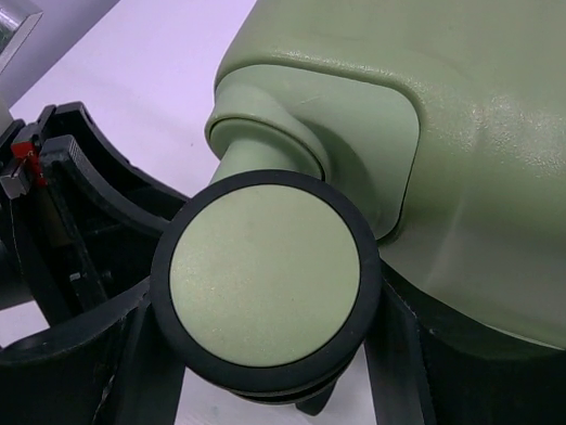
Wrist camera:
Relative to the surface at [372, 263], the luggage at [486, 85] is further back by 22mm.
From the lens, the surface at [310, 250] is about 100mm away.
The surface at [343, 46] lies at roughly 133mm from the camera.
